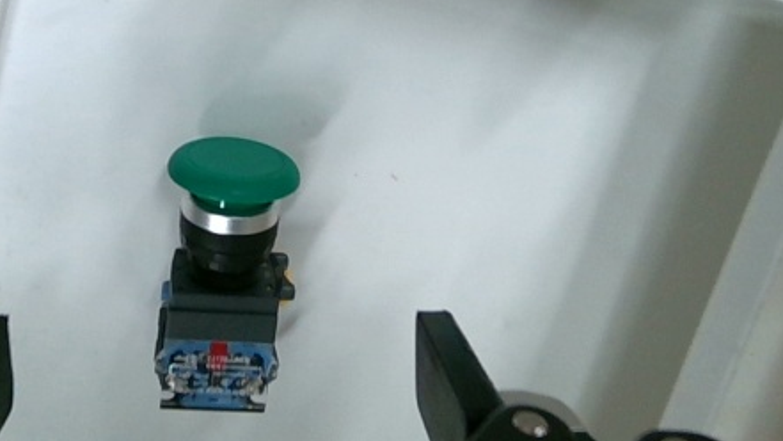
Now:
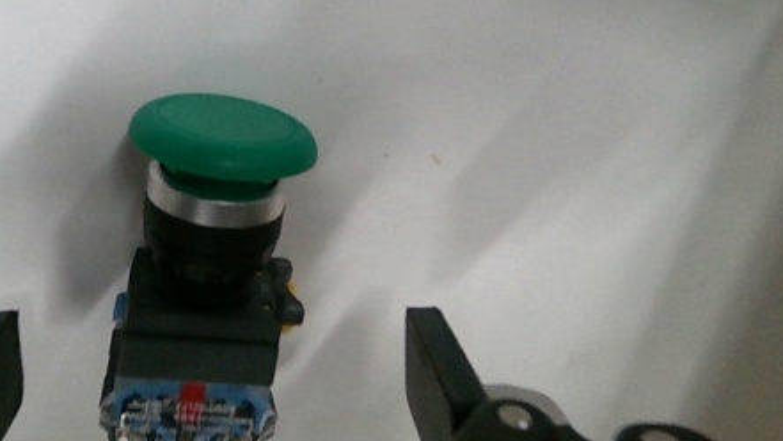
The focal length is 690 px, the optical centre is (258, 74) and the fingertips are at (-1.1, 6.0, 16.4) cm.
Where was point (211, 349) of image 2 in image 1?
[231, 318]
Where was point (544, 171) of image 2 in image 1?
[475, 184]
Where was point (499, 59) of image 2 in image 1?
[437, 103]
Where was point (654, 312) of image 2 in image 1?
[570, 284]
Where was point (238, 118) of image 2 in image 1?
[243, 157]
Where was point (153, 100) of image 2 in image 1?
[184, 144]
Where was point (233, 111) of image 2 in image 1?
[240, 151]
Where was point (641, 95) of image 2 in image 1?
[547, 125]
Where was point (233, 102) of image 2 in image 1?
[240, 143]
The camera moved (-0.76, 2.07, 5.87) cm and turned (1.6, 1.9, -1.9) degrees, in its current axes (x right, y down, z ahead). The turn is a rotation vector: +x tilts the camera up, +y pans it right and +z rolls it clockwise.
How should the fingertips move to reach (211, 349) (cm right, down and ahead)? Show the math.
Same point in image 1: (231, 318)
Lens distortion: small
Corrected for the turn = (231, 318) rotated by (-1.6, -1.9, 1.9) degrees = (199, 339)
Shift in x = 199 - 211 = -12 px
Pixels from centre = 199 - 258 = -59 px
Depth = (focal length * move right - pixels from centre * move ahead) / shift = (690 * (-0.76) - (-59) * 5.87) / (-12) = (-524.4 - (-346.33)) / (-12) = -178.07 / (-12) = 14.8 cm
Right of the camera = (x - centre x) * depth / focal length = (211 - 258) * 14.8 / 690 = -1.0 cm
Down from the camera = (y - centre y) * depth / focal length = (349 - 74) * 14.8 / 690 = 5.9 cm
From the fingertips = (right, down, depth) - fingertips = (-1.0, 5.9, 14.8) - (-1.1, 6.0, 16.4) = (0.1, -0.1, -1.6) cm
Between the fingers? yes
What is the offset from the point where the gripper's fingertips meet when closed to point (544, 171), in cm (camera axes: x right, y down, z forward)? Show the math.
Same point in image 1: (475, 184)
Lens distortion: small
Corrected for the turn = (475, 184) rotated by (-1.6, -1.9, 1.9) degrees = (447, 209)
Shift in x = 447 - 544 = -97 px
Pixels from centre = 447 - 258 = 189 px
Depth = (focal length * move right - pixels from centre * move ahead) / shift = (690 * (-0.76) - 189 * 5.87) / (-97) = (-524.4 - 1109.43) / (-97) = -1633.83 / (-97) = 16.8 cm
Right of the camera = (x - centre x) * depth / focal length = (544 - 258) * 16.8 / 690 = 7.0 cm
Down from the camera = (y - centre y) * depth / focal length = (171 - 74) * 16.8 / 690 = 2.4 cm
From the fingertips = (right, down, depth) - fingertips = (7.0, 2.4, 16.8) - (-1.1, 6.0, 16.4) = (8.1, -3.6, 0.4) cm
Between the fingers? no
